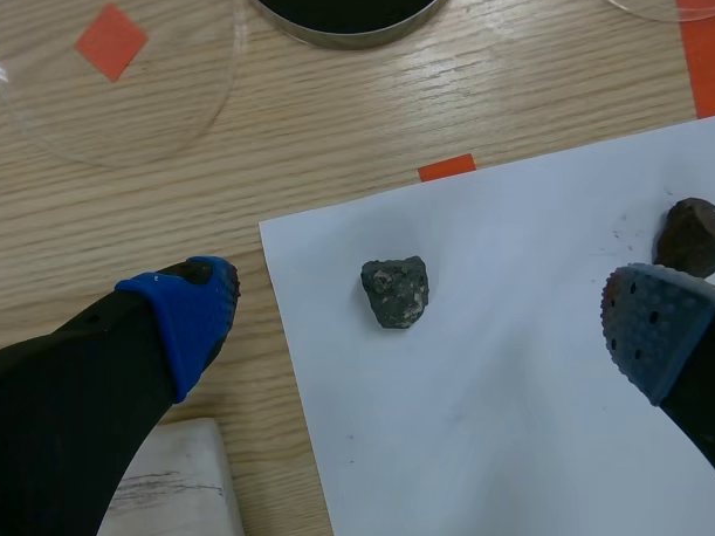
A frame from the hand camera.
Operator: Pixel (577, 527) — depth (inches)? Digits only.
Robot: 6.6
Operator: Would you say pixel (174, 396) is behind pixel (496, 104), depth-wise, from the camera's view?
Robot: no
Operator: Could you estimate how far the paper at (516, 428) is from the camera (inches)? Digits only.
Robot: 6.6
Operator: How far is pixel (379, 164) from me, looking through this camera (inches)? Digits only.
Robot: 6.5
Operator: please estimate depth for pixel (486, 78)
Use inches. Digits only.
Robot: 6.4
